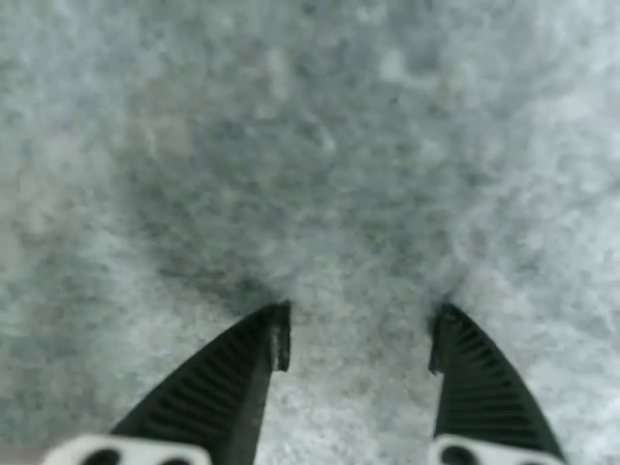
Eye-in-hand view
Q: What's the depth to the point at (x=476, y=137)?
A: 9.8 cm
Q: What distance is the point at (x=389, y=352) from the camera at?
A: 11.9 cm
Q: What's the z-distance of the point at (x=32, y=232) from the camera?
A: 11.0 cm
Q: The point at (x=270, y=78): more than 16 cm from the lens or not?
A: no
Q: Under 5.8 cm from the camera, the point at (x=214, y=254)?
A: no
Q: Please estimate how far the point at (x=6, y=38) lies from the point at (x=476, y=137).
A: 10.5 cm
